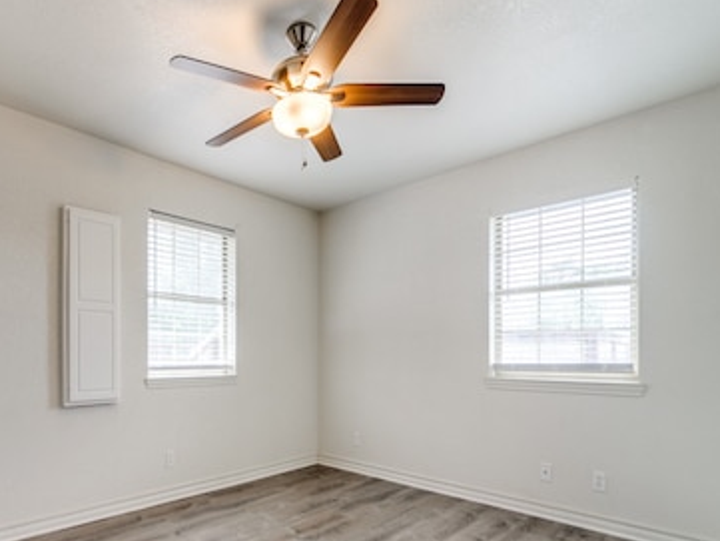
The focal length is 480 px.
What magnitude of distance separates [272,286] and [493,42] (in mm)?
2519

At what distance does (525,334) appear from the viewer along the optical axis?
373 cm

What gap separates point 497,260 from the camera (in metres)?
3.94

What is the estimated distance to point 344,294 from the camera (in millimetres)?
4680

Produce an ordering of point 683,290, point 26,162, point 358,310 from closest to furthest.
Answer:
point 26,162
point 683,290
point 358,310

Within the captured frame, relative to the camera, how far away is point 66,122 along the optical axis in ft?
9.46

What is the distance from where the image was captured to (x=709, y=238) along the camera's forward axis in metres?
3.21

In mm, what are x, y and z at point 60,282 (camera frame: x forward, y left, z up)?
(2740, 1926, -64)

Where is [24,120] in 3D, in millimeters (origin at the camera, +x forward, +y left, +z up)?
(2719, 2062, 920)

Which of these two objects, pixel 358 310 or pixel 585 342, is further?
pixel 358 310

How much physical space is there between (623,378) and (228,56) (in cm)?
297

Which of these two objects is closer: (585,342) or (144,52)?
(144,52)

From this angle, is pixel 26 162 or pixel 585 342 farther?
pixel 585 342

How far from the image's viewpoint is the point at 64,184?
9.44 ft

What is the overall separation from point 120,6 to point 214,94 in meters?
0.74

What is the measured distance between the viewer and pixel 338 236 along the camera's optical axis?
4.82m

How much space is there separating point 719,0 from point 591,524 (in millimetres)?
2764

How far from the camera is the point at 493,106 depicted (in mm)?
3281

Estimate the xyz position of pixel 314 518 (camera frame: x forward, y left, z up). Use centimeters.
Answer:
(302, 32, -169)

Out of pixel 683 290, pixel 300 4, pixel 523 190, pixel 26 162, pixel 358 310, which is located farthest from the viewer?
pixel 358 310

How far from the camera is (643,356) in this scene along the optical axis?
3.27 metres

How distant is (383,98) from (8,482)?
2.88m

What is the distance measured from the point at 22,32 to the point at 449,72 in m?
2.10
